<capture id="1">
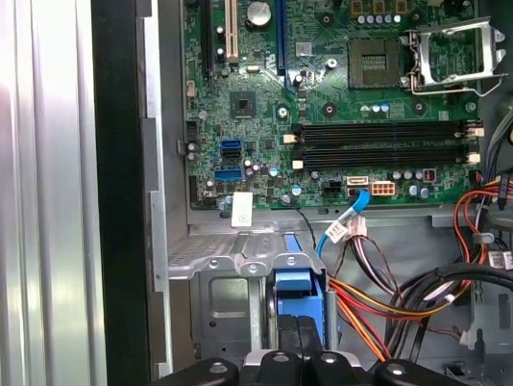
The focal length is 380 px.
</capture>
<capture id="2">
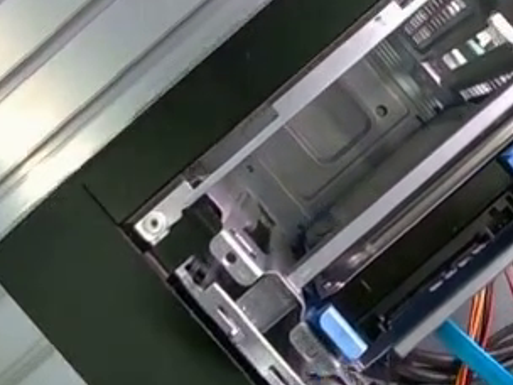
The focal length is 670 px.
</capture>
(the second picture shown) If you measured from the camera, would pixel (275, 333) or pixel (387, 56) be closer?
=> pixel (275, 333)
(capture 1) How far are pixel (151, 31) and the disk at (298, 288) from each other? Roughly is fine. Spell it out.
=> one hundred thirty-one millimetres
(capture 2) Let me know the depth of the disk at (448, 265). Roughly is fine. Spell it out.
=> one hundred ninety-nine millimetres
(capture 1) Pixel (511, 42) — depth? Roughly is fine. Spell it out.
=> two hundred seventy-two millimetres
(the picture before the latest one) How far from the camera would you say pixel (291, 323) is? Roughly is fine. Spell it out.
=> one hundred forty-eight millimetres
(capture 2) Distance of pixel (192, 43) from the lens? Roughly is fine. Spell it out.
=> three hundred fifty-two millimetres
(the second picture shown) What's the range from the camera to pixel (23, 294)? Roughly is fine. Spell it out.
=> one hundred eighty-three millimetres
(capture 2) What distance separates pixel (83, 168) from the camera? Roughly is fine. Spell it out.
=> one hundred eighty millimetres
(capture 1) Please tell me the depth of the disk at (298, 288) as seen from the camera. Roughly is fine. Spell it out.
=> one hundred seventy-three millimetres
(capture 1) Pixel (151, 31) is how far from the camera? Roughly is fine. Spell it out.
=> one hundred sixty-six millimetres
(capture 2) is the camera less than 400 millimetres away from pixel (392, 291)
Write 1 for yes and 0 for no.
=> 1
